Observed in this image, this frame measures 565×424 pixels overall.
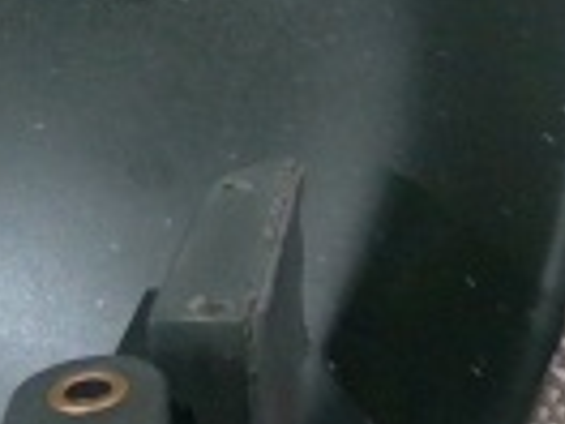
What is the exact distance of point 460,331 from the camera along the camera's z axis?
0.300 feet

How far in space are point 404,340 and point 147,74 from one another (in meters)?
0.06

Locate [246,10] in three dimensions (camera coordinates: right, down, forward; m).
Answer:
(-0.005, -0.028, 0.128)

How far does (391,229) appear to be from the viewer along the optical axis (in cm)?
10.3

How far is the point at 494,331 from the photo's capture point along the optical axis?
3.48 inches

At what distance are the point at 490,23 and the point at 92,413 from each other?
57 millimetres

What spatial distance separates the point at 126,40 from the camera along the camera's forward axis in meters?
0.14

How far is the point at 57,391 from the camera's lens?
6.9 cm

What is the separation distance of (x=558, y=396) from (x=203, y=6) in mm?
73

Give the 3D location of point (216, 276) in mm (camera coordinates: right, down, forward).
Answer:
(-5, 5, 76)

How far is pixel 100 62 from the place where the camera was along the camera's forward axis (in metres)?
0.14

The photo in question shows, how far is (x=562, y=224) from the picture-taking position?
86 millimetres

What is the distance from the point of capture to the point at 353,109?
114 mm

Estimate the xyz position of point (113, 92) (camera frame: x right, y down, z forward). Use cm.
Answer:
(-2.4, -1.7, 13.7)

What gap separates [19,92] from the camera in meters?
0.14

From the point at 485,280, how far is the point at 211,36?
0.06m
